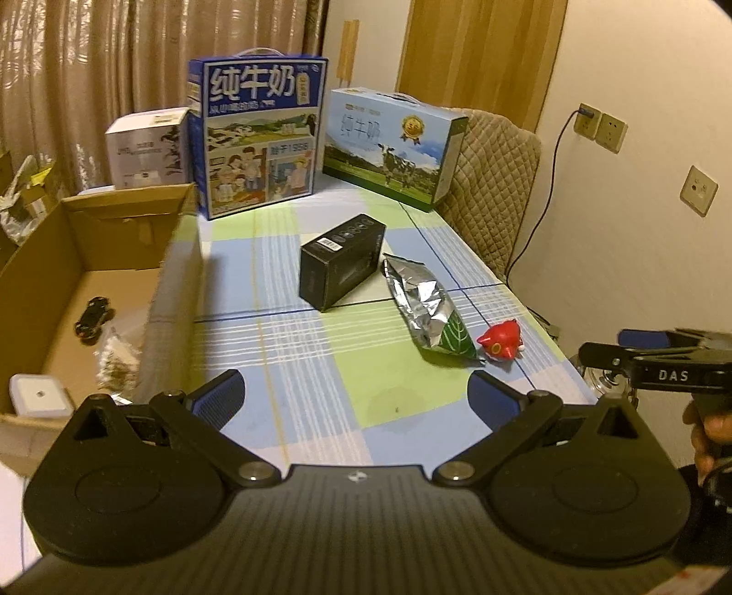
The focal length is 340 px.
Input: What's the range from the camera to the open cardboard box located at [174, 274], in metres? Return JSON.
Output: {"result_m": 0.287}
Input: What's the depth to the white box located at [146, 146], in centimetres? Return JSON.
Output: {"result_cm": 43.6}
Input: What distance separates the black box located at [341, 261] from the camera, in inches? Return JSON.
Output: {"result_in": 15.9}
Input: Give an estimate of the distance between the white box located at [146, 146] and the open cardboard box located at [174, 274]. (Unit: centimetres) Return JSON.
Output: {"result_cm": 30.9}
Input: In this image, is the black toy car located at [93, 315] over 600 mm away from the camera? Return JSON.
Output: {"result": false}
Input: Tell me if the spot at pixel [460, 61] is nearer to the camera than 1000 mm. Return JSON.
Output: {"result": true}
